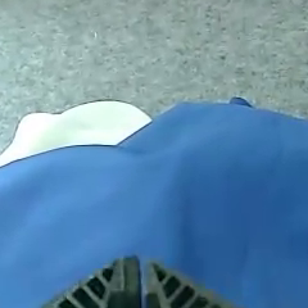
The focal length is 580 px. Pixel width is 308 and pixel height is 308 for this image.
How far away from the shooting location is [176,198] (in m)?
0.291

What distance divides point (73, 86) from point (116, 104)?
3.67 inches

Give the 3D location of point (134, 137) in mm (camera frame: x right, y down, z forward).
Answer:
(-12, -9, 338)

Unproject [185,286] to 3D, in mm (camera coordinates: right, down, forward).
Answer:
(6, 27, 118)

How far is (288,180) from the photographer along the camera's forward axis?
315 millimetres

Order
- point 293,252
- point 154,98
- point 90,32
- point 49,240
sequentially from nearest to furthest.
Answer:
point 49,240
point 293,252
point 154,98
point 90,32

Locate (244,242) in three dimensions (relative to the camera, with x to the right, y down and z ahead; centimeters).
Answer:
(4.9, 4.8, 31.2)

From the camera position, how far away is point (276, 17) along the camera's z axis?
47.8cm

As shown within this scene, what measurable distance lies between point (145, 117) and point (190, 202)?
0.142m

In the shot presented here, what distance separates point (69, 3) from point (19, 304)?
0.337 meters

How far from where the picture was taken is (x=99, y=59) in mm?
498

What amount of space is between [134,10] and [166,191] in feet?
0.893

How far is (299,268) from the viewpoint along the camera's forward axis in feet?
1.059

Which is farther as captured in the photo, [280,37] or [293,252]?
[280,37]

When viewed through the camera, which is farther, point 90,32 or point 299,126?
point 90,32

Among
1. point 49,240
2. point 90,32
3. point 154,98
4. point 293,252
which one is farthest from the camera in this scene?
point 90,32

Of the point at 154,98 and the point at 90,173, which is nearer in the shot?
the point at 90,173

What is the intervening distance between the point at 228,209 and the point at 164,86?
18.5 centimetres

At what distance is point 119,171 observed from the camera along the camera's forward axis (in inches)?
11.77

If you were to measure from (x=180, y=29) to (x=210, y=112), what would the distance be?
17.4 cm

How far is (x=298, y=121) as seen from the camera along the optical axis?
0.336 m

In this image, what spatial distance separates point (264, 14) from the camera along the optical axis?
48.2cm

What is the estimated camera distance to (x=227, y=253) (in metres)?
0.307
